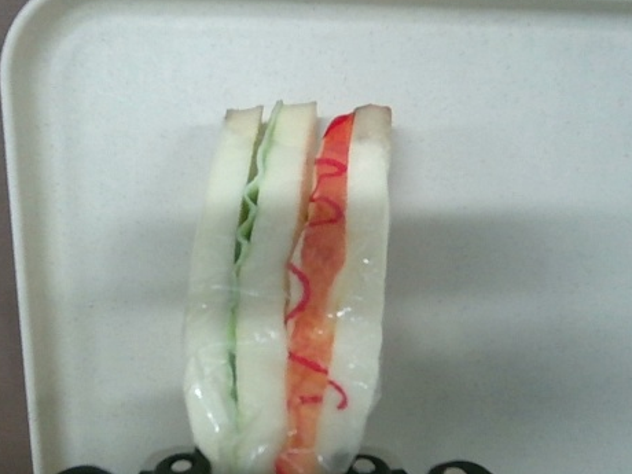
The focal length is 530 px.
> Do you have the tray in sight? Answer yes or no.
Yes
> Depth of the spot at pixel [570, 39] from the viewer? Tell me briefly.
18.4 centimeters from the camera.
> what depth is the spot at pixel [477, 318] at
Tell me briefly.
About 19.7 centimeters from the camera.
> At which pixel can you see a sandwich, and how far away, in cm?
[287, 329], 12.1 centimeters
